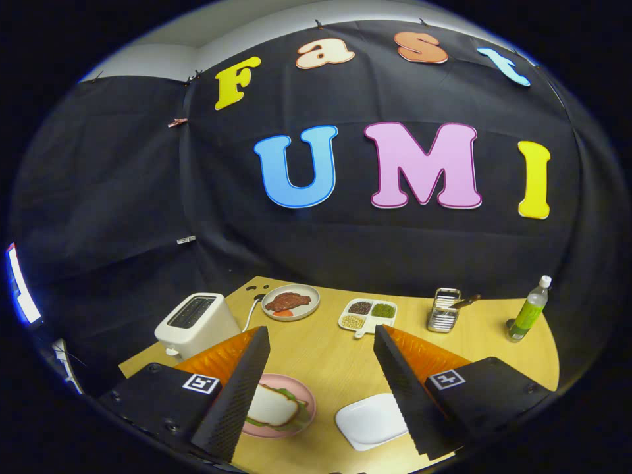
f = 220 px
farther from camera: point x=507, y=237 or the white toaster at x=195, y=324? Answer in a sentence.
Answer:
I think point x=507, y=237.
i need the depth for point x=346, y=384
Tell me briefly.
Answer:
35.2 centimetres from the camera.
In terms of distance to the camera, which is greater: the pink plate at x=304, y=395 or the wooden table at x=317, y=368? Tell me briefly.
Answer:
Farther: the wooden table
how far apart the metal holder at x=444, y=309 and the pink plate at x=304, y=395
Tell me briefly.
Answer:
Around 39.9 centimetres.
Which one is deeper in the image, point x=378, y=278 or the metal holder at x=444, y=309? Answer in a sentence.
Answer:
Point x=378, y=278 is the more distant one.
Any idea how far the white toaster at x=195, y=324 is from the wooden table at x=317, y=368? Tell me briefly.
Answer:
29.8 centimetres or so.
